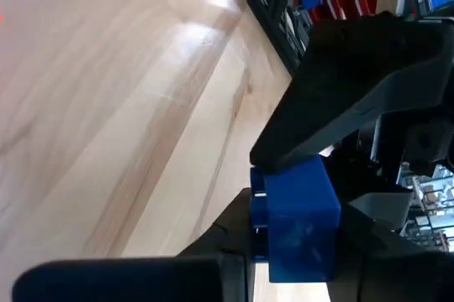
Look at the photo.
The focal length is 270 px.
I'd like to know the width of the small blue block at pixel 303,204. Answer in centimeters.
1.9 cm
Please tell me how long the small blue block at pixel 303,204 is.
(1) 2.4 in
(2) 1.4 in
(2)
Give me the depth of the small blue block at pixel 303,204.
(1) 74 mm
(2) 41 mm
(1)
